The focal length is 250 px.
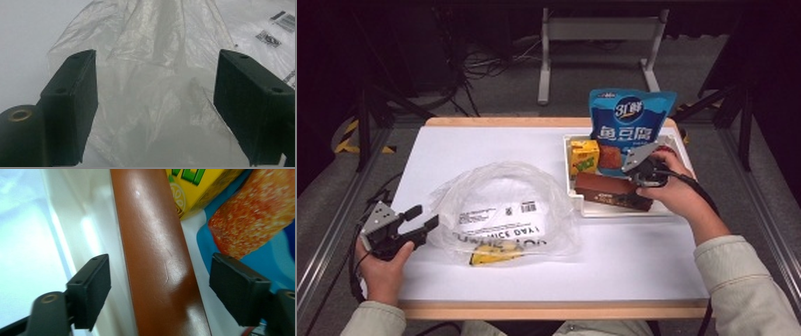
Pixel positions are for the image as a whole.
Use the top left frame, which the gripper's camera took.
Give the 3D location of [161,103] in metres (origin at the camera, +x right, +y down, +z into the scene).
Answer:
(0.009, 0.012, 0.160)

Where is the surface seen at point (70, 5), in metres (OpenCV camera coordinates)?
(-0.080, -0.081, 0.259)

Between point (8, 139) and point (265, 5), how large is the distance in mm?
301

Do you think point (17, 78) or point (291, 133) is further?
point (17, 78)

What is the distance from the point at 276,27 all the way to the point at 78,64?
234 mm

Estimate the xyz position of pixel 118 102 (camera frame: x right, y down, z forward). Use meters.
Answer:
(-0.019, 0.012, 0.163)

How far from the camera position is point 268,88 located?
0.258ft

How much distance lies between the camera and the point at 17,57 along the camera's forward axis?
0.655 feet

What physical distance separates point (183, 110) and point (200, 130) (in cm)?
1.5

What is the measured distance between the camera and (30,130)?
0.067 m

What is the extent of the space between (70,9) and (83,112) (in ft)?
0.636

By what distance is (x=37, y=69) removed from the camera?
0.193 metres

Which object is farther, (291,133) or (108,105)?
(108,105)

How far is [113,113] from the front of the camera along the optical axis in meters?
0.161

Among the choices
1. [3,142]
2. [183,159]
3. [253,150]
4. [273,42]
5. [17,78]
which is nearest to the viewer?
[3,142]

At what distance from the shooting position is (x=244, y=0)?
0.291 meters

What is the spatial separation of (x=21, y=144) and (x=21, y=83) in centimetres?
13.6

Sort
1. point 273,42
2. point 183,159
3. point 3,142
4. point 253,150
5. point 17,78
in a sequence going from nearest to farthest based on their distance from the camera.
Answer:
1. point 3,142
2. point 253,150
3. point 183,159
4. point 17,78
5. point 273,42

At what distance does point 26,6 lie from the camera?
0.250 metres

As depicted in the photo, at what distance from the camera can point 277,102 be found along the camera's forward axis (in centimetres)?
7.6

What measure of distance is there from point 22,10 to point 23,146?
0.730 ft

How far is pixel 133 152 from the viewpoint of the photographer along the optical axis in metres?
0.148
